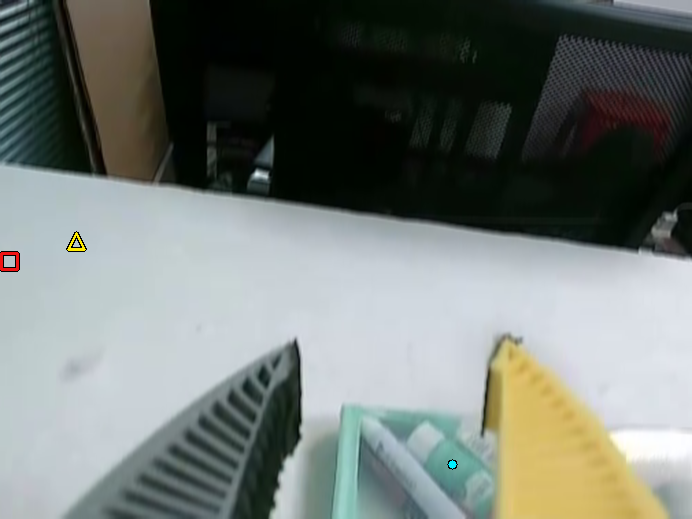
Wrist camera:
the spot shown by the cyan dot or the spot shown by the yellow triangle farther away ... spot shown by the yellow triangle
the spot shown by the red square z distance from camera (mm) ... 397
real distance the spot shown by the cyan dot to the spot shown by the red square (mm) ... 301
